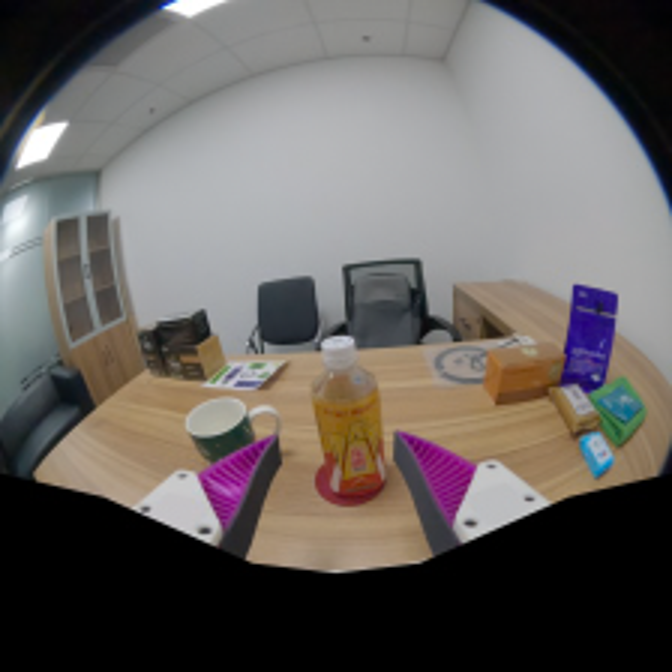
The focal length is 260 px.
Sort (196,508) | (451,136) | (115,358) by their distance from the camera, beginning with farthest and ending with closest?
1. (115,358)
2. (451,136)
3. (196,508)

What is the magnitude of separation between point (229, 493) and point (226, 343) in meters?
2.098

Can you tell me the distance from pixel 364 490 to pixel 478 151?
79.35 inches

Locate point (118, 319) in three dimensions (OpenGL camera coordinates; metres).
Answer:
(-2.105, 0.144, -1.836)

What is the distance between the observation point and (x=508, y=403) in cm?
37.3

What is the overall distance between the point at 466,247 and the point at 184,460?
6.000 ft

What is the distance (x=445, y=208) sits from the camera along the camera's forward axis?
4.845 feet

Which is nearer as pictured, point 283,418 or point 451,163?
point 283,418

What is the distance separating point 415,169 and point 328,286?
3.298 ft

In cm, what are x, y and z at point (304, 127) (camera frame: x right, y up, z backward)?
(-22.7, 141.5, -135.6)

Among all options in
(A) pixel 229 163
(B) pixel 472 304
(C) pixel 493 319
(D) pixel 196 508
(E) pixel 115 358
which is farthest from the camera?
(E) pixel 115 358

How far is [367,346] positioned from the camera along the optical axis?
3.923 feet

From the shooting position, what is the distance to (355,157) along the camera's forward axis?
4.658 ft

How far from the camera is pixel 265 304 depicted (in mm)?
1531

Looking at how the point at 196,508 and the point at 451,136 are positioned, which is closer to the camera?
the point at 196,508

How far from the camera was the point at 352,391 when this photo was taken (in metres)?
0.220

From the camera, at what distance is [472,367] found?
1.672 ft

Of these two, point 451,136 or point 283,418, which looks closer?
point 283,418

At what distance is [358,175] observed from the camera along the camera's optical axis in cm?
146.6

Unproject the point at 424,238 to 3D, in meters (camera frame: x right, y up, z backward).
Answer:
(0.567, 0.628, -1.570)

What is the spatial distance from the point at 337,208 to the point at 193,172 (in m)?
1.221

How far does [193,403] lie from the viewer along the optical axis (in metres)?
0.506

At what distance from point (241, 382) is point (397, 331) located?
80.0 cm
